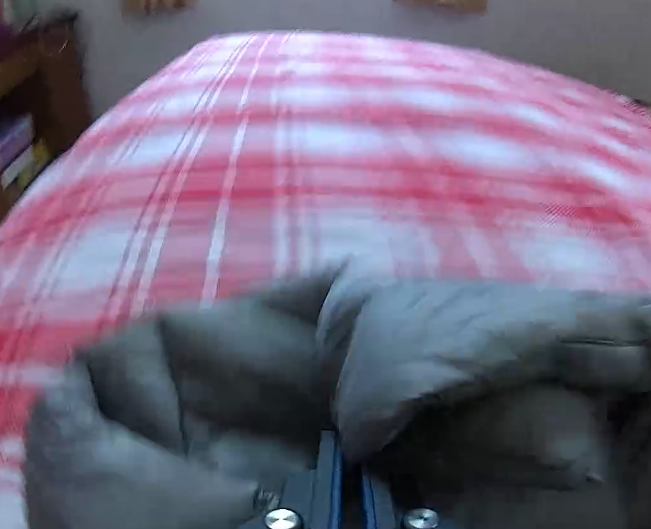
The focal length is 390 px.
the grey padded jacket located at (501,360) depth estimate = 3.9 inches
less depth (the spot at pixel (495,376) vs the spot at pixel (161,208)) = The spot at pixel (495,376)
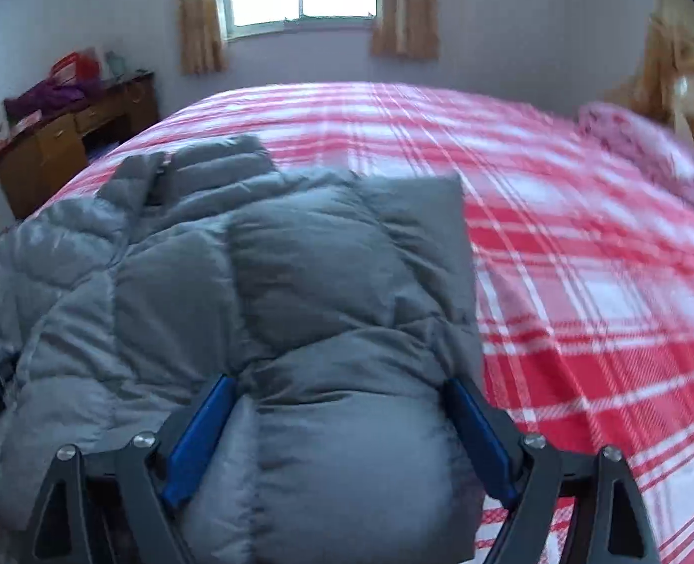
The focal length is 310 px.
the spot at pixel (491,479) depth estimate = 2.7 inches
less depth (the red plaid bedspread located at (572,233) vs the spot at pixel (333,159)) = The red plaid bedspread located at (572,233)
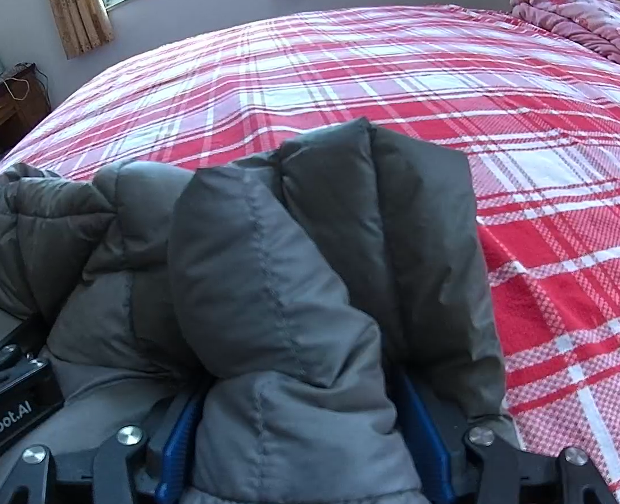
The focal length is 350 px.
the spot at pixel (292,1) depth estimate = 61.9 inches
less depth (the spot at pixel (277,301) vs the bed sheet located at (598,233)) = The spot at pixel (277,301)
